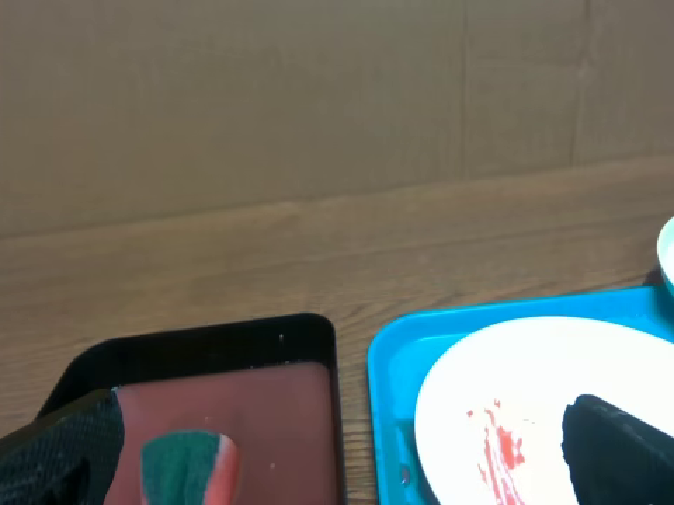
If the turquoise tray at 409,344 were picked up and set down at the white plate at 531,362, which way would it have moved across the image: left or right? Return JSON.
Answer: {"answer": "right"}
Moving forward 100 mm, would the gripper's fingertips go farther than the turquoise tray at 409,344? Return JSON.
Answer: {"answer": false}
